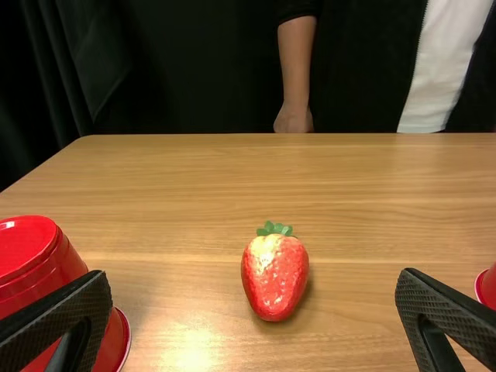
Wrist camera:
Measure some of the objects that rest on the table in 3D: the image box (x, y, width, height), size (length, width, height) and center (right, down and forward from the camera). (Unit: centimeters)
- red strawberry: [241, 222, 68, 100], [7.7, 5.5, 4.9], [2.4, 7.8, 26.6] cm

